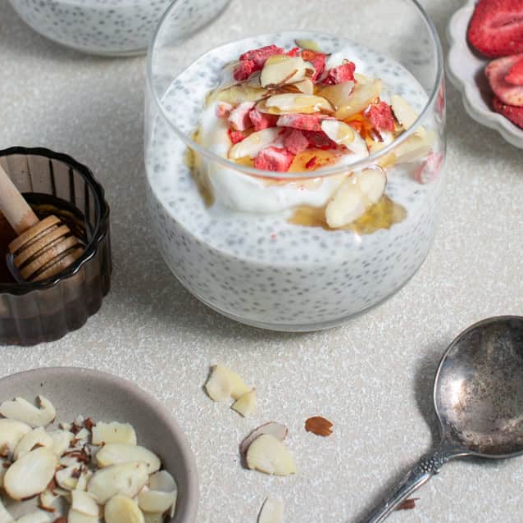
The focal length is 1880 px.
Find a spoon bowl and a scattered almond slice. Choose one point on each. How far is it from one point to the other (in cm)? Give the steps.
Spoon bowl: at (503, 387), depth ≈ 52.7 cm
Scattered almond slice: at (355, 197), depth ≈ 50.1 cm
Gap in the image plane ≈ 6.9 cm
Depth gap = 52.7 - 50.1 = 2.6 cm
Distance = √(gap in the image plane² + depth gap²) = √(6.9² + 2.6²) = 7.4 cm
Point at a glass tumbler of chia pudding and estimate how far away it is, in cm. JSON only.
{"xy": [295, 141], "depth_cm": 51.4}
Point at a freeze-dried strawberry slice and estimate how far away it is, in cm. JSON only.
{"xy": [513, 21], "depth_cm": 61.3}
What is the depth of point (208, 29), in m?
0.60
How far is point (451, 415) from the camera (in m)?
0.52
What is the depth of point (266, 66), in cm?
53.2
